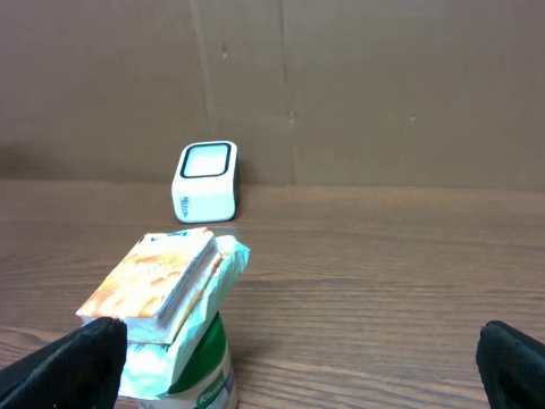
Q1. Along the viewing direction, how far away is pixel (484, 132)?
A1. 52.6 cm

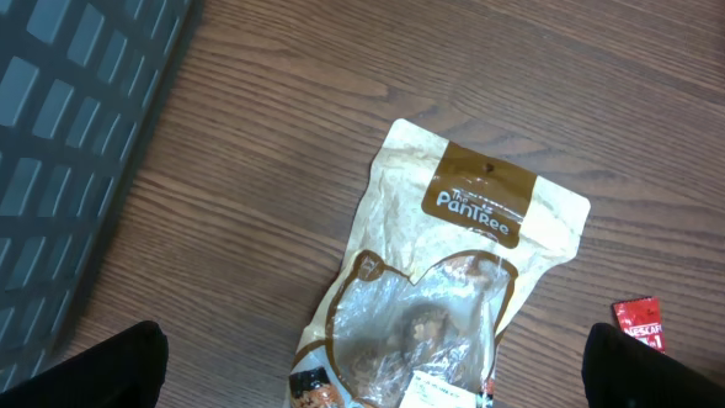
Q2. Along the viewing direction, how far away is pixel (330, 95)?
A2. 30.3 cm

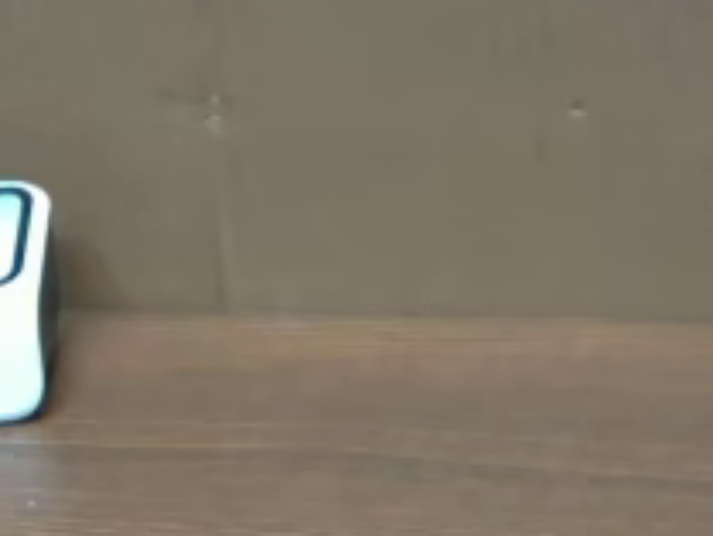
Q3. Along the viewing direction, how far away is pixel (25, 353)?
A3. 51.4 cm

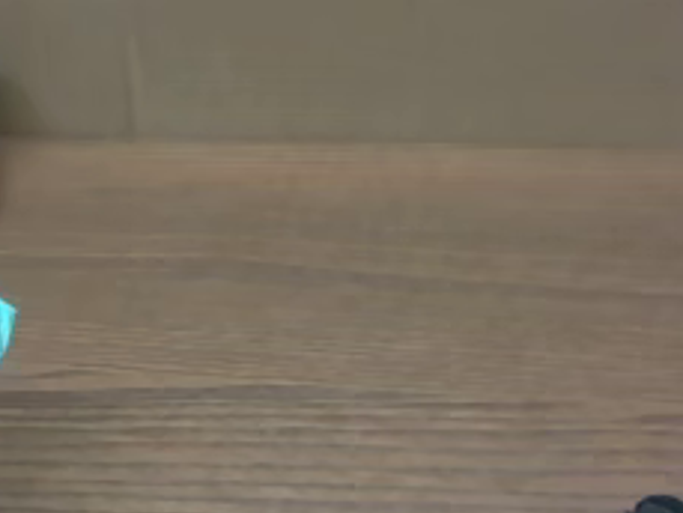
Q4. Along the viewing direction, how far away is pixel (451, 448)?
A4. 38.5 cm

